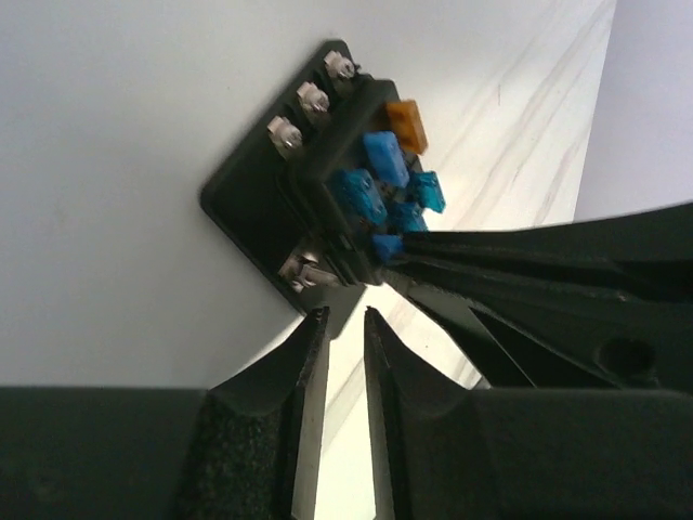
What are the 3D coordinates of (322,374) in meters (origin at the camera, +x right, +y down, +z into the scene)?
(-0.006, 0.029, 0.110)

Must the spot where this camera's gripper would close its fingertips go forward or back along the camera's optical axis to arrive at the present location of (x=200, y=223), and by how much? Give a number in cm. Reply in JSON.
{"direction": "back", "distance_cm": 3.5}

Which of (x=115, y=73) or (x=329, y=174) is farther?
(x=329, y=174)

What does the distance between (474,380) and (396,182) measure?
0.932ft

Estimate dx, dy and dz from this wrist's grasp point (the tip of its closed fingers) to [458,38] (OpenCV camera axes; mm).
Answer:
(60, -125, 52)

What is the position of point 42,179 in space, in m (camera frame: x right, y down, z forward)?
(-0.060, -0.016, 0.083)

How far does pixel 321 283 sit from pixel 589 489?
0.417 feet

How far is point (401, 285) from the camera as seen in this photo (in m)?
0.144

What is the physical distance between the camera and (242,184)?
0.390ft

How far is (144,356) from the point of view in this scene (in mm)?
110

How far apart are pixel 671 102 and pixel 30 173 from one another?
0.625 metres

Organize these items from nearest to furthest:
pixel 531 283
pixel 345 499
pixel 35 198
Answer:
1. pixel 35 198
2. pixel 531 283
3. pixel 345 499

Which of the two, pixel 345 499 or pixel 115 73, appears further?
pixel 345 499

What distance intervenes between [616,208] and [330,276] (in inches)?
21.76

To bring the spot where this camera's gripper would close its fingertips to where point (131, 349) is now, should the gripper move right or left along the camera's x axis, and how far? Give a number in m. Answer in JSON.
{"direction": "left", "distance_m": 0.048}

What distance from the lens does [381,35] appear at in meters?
0.155

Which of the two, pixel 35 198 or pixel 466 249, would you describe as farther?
pixel 466 249

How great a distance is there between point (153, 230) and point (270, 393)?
0.054 m

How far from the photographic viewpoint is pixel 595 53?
1.458ft

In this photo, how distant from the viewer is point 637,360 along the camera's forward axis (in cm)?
8.6

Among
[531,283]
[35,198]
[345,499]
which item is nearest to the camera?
[35,198]

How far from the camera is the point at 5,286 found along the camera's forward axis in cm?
8.2

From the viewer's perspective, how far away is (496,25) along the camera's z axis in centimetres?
23.0

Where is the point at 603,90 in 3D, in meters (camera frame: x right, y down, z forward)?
(0.317, -0.211, 0.517)

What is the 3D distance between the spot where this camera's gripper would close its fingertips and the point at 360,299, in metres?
0.038

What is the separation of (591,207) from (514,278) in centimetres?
54.9

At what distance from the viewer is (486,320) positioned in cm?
11.6
